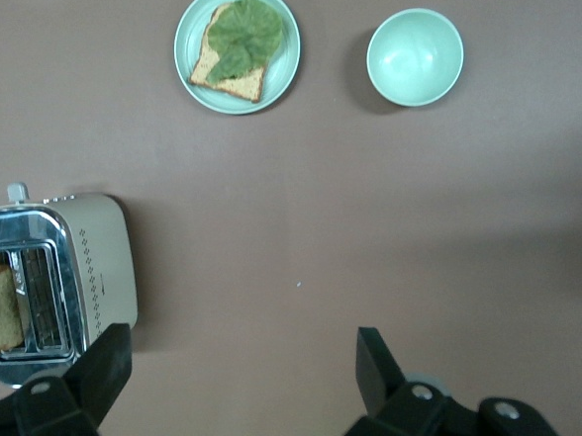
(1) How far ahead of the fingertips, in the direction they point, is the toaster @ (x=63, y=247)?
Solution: That'd be 32.5 cm.
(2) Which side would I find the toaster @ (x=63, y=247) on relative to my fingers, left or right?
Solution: My answer: left.
